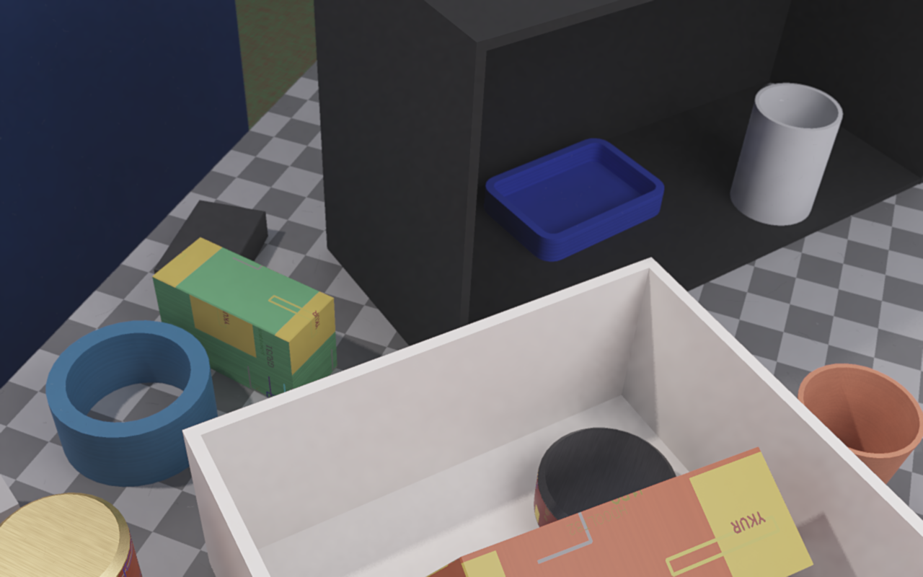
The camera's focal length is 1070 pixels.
viewer distance to the tray near (572, 198): 0.885 meters
viewer distance to the spot at (714, 348): 0.622 meters
viewer distance to the box near (249, 318): 0.683 meters
viewer distance to the mug near (784, 153): 0.830 meters
viewer distance to the spot at (564, 379): 0.686 meters
viewer distance to the spot at (459, 270): 0.653 meters
the spot at (294, 384)/the spot at (497, 221) farther from lens: The spot at (497, 221)
deeper of the spot at (836, 355) and the spot at (657, 563): The spot at (836, 355)
